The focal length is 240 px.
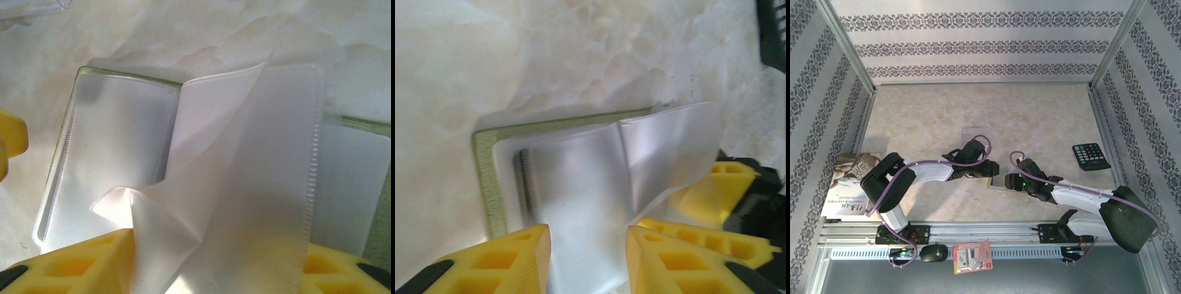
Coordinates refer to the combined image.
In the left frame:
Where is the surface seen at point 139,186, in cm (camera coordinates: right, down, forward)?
(-2.7, 1.8, 11.4)

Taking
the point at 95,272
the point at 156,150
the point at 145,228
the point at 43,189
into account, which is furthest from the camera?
the point at 43,189

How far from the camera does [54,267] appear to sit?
65 mm

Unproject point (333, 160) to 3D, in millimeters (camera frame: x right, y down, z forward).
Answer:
(51, 4, 88)

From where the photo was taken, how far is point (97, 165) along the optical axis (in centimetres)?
12.4

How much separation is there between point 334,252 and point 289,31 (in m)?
0.08

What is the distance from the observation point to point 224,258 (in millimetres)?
69

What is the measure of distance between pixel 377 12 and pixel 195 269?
0.357ft

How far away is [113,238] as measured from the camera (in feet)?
0.27

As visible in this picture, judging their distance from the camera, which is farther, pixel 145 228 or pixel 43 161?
pixel 43 161

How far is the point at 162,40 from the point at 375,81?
93 mm

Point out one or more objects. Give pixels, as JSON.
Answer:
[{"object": "lifted clear leaf", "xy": [256, 184]}]

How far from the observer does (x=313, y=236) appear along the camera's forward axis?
8.9 centimetres

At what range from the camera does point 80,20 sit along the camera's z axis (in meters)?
0.14

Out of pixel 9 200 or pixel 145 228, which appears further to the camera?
pixel 9 200

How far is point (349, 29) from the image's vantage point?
0.09 m

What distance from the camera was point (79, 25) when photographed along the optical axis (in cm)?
14.3

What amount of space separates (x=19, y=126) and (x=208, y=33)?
95mm
